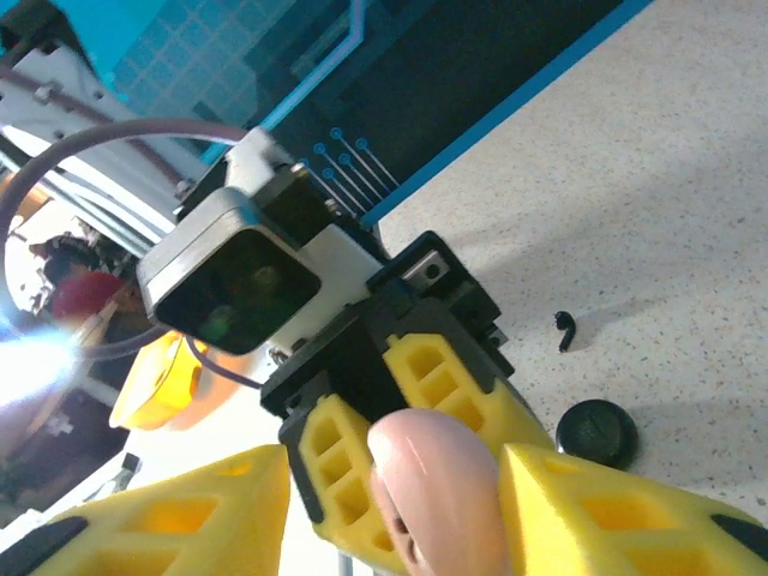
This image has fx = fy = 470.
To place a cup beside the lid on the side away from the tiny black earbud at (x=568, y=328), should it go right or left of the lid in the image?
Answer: Left
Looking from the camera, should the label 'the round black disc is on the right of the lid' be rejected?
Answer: No
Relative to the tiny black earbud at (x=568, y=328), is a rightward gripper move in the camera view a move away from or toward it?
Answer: Toward
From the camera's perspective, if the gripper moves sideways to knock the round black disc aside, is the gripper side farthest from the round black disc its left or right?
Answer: Left
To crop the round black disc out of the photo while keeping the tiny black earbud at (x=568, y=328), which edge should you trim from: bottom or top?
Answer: Bottom
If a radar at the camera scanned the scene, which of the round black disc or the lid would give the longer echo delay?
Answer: The round black disc
